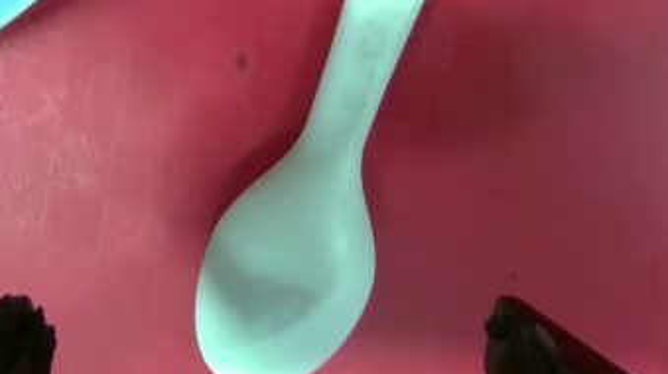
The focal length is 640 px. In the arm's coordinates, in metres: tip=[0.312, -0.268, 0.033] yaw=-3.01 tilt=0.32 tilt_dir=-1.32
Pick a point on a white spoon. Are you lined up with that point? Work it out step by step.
White spoon: pixel (288, 262)
Going straight down, the gripper lands at: (270, 255)
Offset right in the picture ~ 0.003 m
Offset up in the picture ~ -0.001 m
Picture right, in the arm's axes = (cos(yaw), sin(yaw)) = (cos(-3.01), sin(-3.01)) = (-0.991, -0.131)
Picture up, in the arm's axes = (-sin(yaw), cos(yaw)) = (0.131, -0.991)
Move = offset right * picture right + offset up * picture up = 0.003 * (-0.991, -0.131) + (-0.001) * (0.131, -0.991) = (-0.003, 0.001) m
New position = tip + move = (0.312, -0.268) + (-0.003, 0.001) = (0.309, -0.267) m
Length of the move = sqrt((-0.003)**2 + 0.001**2) = 0.003 m
Lined up (within 0.02 m)? 0.003 < 0.02, so yes
